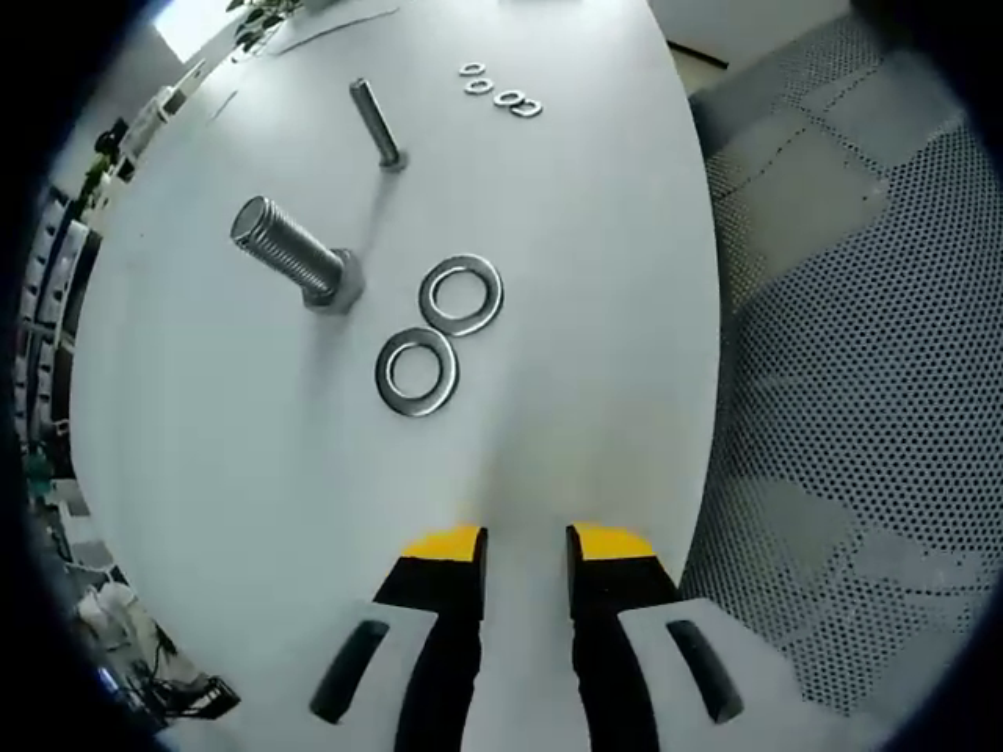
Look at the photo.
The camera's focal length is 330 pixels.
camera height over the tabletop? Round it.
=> 13 cm
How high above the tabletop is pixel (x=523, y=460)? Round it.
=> 0 cm
